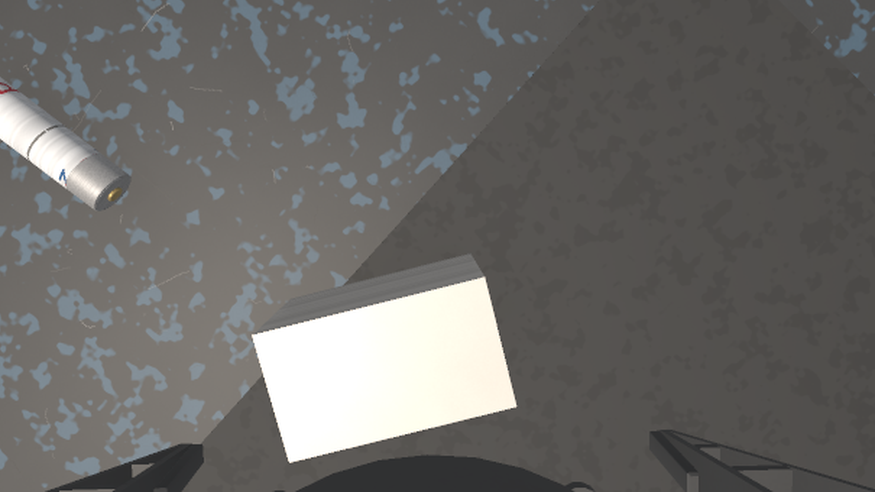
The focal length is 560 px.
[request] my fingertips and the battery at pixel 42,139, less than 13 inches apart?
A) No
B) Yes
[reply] B)
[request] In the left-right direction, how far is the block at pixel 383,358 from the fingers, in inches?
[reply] left 0.5 inches
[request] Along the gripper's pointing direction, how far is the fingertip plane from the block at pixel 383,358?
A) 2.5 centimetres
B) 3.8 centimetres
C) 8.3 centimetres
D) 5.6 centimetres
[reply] D)
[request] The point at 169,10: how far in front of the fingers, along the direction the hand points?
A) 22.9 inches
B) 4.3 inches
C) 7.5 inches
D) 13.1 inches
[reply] B)
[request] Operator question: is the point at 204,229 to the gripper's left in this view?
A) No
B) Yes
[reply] B)
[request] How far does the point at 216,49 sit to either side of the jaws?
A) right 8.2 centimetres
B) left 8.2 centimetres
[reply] B)
